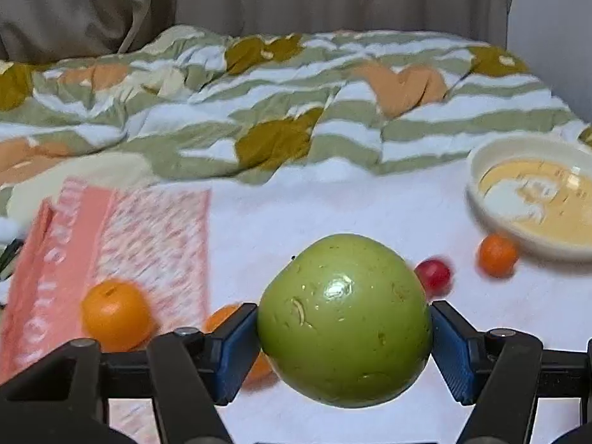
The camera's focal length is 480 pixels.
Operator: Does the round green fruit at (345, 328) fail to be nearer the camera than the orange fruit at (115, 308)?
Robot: no
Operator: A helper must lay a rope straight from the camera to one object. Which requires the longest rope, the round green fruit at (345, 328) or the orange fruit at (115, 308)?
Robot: the orange fruit
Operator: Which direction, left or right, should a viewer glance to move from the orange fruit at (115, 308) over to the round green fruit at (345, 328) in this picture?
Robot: right
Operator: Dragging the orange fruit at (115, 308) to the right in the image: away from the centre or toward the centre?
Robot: toward the centre
